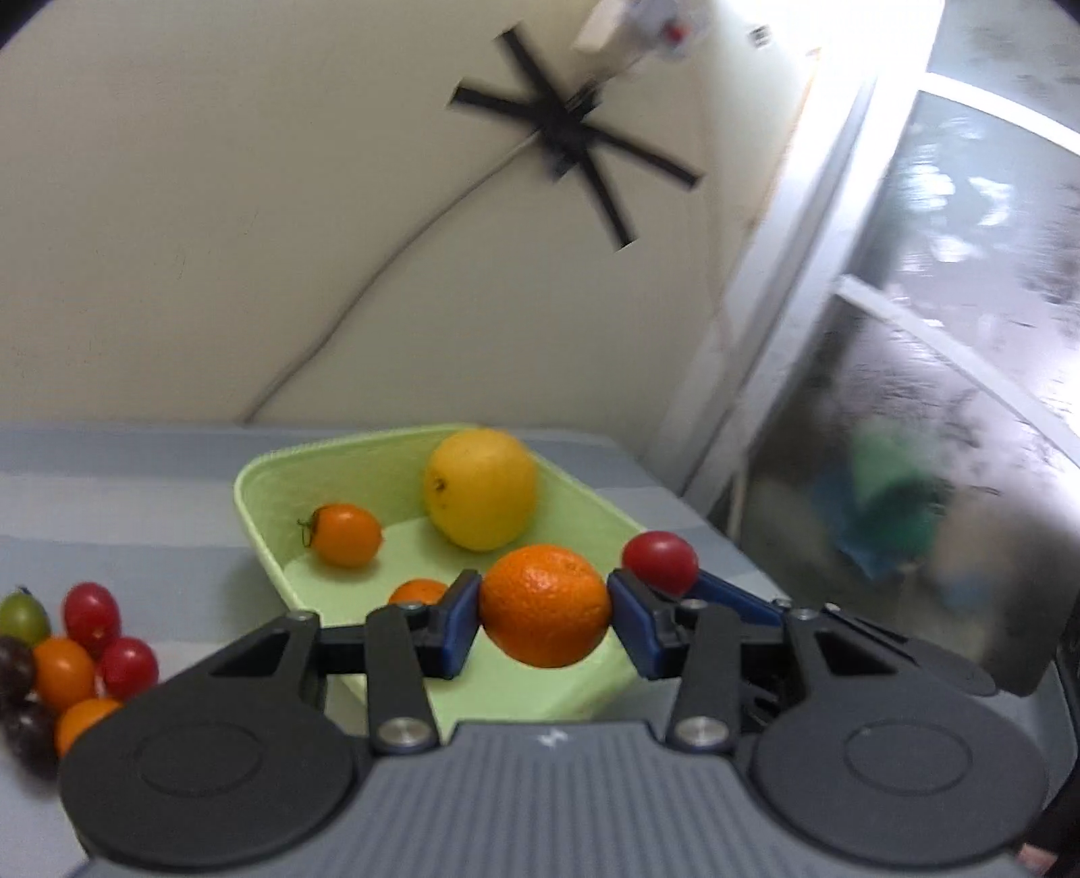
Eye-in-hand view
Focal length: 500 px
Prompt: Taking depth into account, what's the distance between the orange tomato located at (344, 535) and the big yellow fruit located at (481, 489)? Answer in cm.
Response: Just about 7.0 cm.

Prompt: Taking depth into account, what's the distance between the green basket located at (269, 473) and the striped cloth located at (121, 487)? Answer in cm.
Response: Just about 12.0 cm.

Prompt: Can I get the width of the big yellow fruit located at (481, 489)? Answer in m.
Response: Best guess: 0.062 m.

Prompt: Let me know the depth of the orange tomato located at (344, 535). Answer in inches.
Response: Close to 8.5 in.

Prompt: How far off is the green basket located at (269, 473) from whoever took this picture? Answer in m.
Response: The camera is 0.198 m from the green basket located at (269, 473).

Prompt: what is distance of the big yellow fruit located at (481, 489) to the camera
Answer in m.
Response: The depth is 0.244 m.

